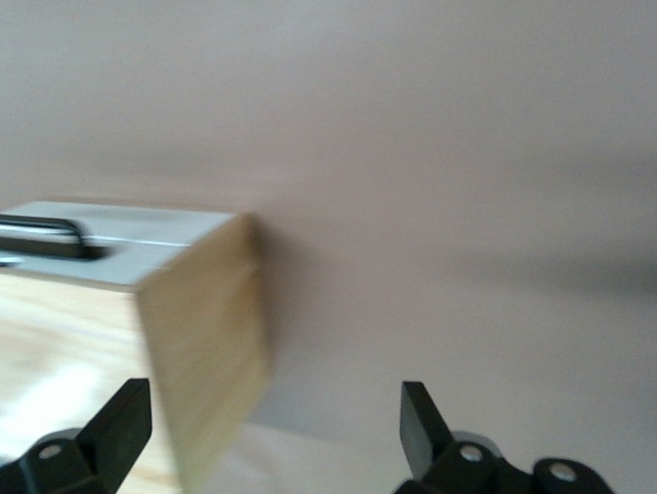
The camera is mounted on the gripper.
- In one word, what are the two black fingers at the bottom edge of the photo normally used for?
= Gripping
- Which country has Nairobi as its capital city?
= Nairobi is the capital of Kenya.
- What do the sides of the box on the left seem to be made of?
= Light-coloured wood
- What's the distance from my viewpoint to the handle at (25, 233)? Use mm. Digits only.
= 420
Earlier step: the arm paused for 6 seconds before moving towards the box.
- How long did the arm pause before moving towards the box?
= The arm paused for 6 seconds.
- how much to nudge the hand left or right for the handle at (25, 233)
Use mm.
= left by 268
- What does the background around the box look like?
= It is a plain, pale greyish surface that looks blurry, with some soft shadows.
